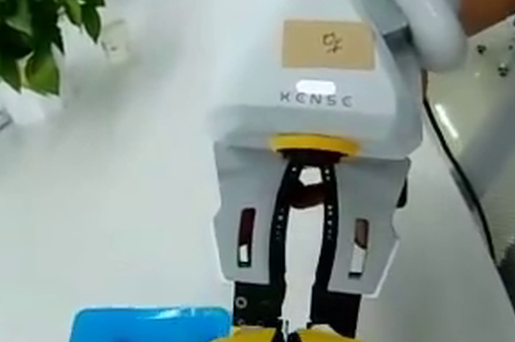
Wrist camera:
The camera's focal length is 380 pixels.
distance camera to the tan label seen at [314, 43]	3.9 inches
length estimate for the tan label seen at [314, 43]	1.0 inches
